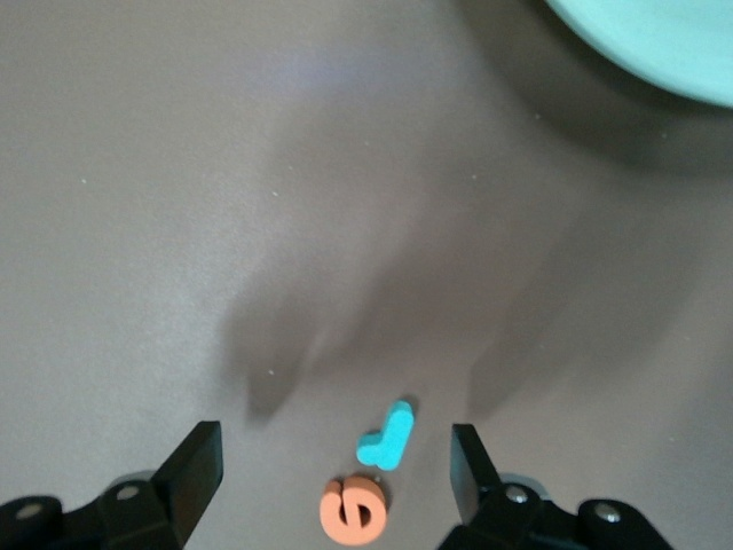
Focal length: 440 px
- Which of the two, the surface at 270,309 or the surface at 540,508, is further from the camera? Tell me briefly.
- Probably the surface at 270,309.
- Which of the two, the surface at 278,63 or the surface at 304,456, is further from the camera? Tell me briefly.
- Probably the surface at 304,456.
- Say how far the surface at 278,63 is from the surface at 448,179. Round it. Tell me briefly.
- About 0.07 m apart.
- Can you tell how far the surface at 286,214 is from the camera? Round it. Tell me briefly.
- Close to 0.16 m.
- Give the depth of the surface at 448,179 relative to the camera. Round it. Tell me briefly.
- Looks like 0.16 m.
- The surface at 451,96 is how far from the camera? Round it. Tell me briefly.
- Somewhere near 0.15 m.
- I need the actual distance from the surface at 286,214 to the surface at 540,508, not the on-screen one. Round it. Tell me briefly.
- 0.12 m
